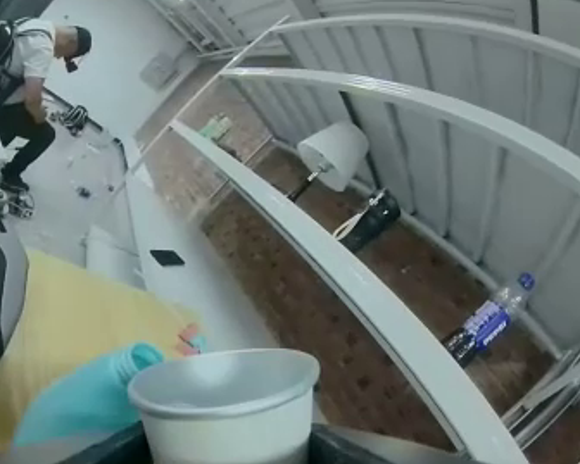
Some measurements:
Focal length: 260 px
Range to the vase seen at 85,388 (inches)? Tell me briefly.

The vase seen at 85,388 lies at roughly 3.4 in from the camera.

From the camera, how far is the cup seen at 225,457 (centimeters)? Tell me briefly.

From the viewpoint of this photo, the cup seen at 225,457 is 5.0 cm away.

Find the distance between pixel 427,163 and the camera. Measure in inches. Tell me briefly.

From the viewpoint of this photo, pixel 427,163 is 31.3 in away.

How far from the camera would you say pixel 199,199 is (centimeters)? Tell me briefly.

Along the camera's viewing axis, pixel 199,199 is 205.4 cm out.

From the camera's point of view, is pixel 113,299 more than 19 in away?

no

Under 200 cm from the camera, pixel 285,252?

yes

